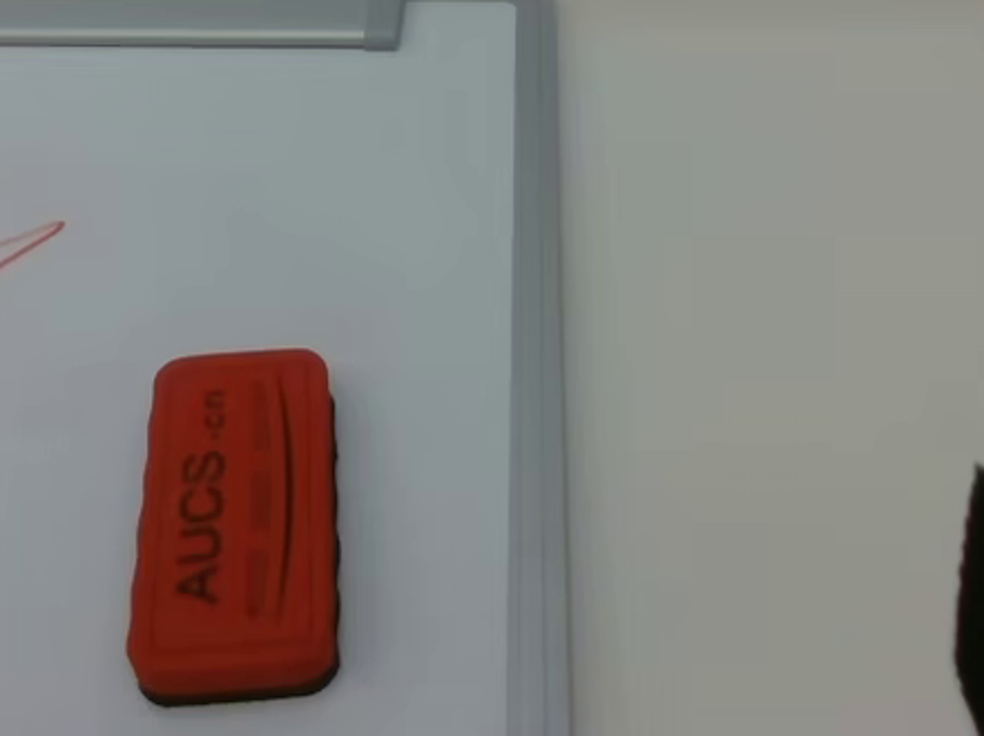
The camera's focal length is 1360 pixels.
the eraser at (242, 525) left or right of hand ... left
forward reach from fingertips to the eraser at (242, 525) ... 208mm
